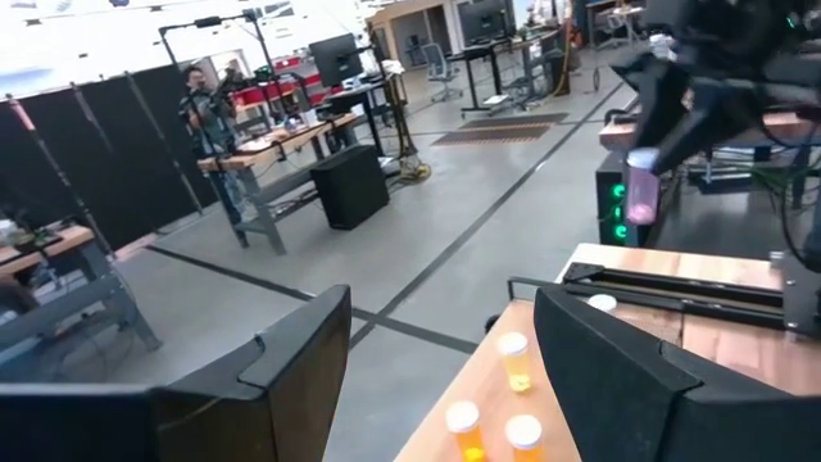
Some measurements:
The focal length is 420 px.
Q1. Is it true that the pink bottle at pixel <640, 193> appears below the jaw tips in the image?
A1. No.

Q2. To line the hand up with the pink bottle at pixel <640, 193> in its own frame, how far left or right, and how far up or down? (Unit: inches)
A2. Right 7.6 in, then down 1.4 in.

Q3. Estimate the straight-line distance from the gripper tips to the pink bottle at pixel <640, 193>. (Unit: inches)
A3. About 13.0 in.

